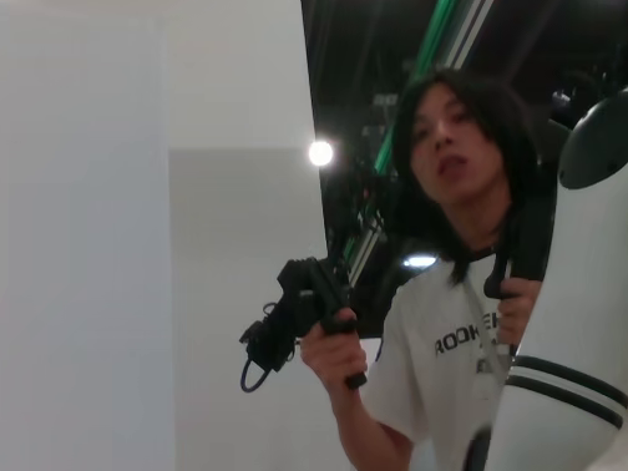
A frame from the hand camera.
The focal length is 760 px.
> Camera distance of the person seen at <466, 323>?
The estimated depth of the person seen at <466, 323> from the camera is 3.8 feet.
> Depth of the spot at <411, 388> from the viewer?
The camera is separated from the spot at <411, 388> by 4.0 feet.
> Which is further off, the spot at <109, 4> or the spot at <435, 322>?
Of the spot at <109, 4> and the spot at <435, 322>, the one with the larger depth is the spot at <109, 4>.
